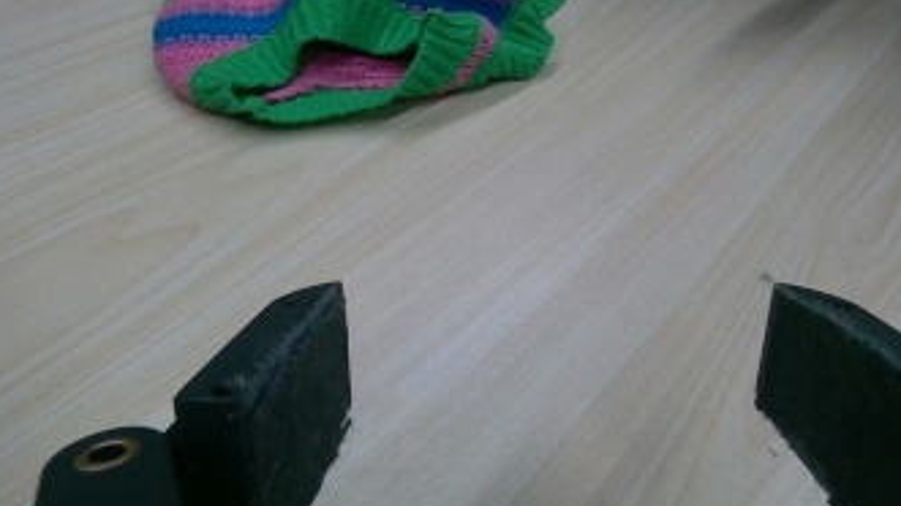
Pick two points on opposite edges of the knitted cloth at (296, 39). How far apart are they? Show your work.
True size ~ 15.6 cm
Endpoints: (156, 39), (551, 39)
Size in the image = 551 - 156 = 395 px
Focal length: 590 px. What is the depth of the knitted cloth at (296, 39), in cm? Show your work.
Distance from the camera = focal length * true size / size in the image = 590 * 15.6 / 395 = 23.3 cm
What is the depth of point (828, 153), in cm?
23.3
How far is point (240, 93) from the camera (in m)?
0.217
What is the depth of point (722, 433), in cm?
15.4
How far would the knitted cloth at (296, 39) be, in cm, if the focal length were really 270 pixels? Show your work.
Distance from the camera = focal length * true size / size in the image = 270 * 15.6 / 395 = 10.7 cm
